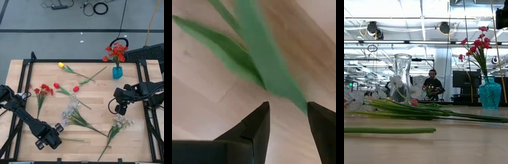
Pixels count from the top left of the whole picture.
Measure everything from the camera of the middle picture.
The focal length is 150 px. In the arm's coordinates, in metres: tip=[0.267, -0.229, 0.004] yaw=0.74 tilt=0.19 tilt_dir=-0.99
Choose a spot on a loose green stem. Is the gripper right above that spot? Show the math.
Loose green stem: pixel (263, 59)
Where the gripper would land: (286, 97)
Offset right in the picture ~ -0.018 m
Offset up in the picture ~ 0.034 m
Picture right, in the arm's axes = (cos(yaw), sin(yaw)) = (cos(0.74), sin(0.74)) = (0.738, 0.674)
Picture up, in the arm's axes = (-sin(yaw), cos(yaw)) = (-0.674, 0.738)
Move = offset right * picture right + offset up * picture up = -0.018 * (0.738, 0.674) + 0.034 * (-0.674, 0.738) = (-0.036, 0.013) m
Target = tip + move = (0.267, -0.229) + (-0.036, 0.013) = (0.231, -0.216) m
Length of the move = sqrt((-0.036)**2 + 0.013**2) = 0.038 m
Lined up (within 0.02 m)? 0.038 >= 0.02, so no
